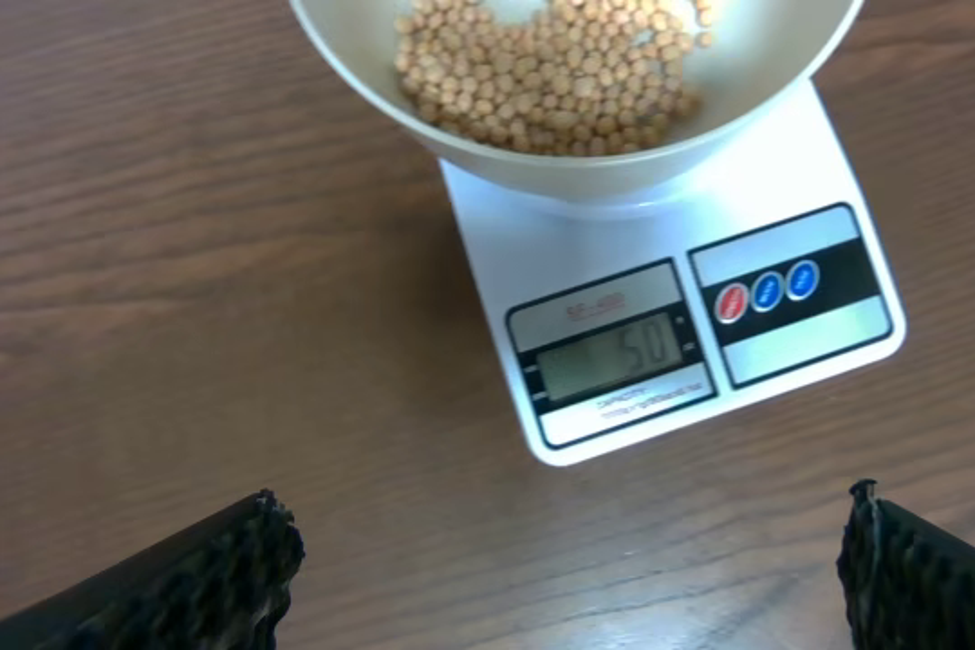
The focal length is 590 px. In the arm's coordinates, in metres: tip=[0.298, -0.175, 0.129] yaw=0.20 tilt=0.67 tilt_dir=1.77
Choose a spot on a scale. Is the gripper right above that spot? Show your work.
Scale: pixel (685, 298)
Going straight down, the gripper lands at: (565, 485)
Error right in the image ≈ 0.044 m
Error up in the image ≈ 0.070 m
Image right, in the arm's axes = (cos(yaw), sin(yaw)) = (cos(0.20), sin(0.20)) = (0.980, 0.199)
Image up, in the arm's axes = (-sin(yaw), cos(yaw)) = (-0.199, 0.980)
Move = error right × image right + error up × image up = 0.044 × (0.980, 0.199) + 0.070 × (-0.199, 0.980) = (0.029, 0.077) m
Target = tip + move = (0.298, -0.175) + (0.029, 0.077) = (0.327, -0.098) m
Distance to move = √(0.029² + 0.077²) = 0.082 m
Lined up (within 0.02 m)? 0.082 ≥ 0.02, so no
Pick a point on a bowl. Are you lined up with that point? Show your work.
Bowl: pixel (777, 35)
Going straight down, the gripper lands at: (565, 485)
Error right in the image ≈ 0.071 m
Error up in the image ≈ 0.156 m
Image right, in the arm's axes = (cos(yaw), sin(yaw)) = (cos(0.20), sin(0.20)) = (0.980, 0.199)
Image up, in the arm's axes = (-sin(yaw), cos(yaw)) = (-0.199, 0.980)
Move = error right × image right + error up × image up = 0.071 × (0.980, 0.199) + 0.156 × (-0.199, 0.980) = (0.039, 0.167) m
Target = tip + move = (0.298, -0.175) + (0.039, 0.167) = (0.337, -0.008) m
Distance to move = √(0.039² + 0.167²) = 0.171 m
Lined up (within 0.02 m)? 0.171 ≥ 0.02, so no
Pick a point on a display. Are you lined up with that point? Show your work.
Display: pixel (629, 351)
Going straight down, the gripper lands at: (565, 485)
Error right in the image ≈ 0.022 m
Error up in the image ≈ 0.051 m
Image right, in the arm's axes = (cos(yaw), sin(yaw)) = (cos(0.20), sin(0.20)) = (0.980, 0.199)
Image up, in the arm's axes = (-sin(yaw), cos(yaw)) = (-0.199, 0.980)
Move = error right × image right + error up × image up = 0.022 × (0.980, 0.199) + 0.051 × (-0.199, 0.980) = (0.011, 0.054) m
Target = tip + move = (0.298, -0.175) + (0.011, 0.054) = (0.309, -0.121) m
Distance to move = √(0.011² + 0.054²) = 0.055 m
Lined up (within 0.02 m)? 0.055 ≥ 0.02, so no
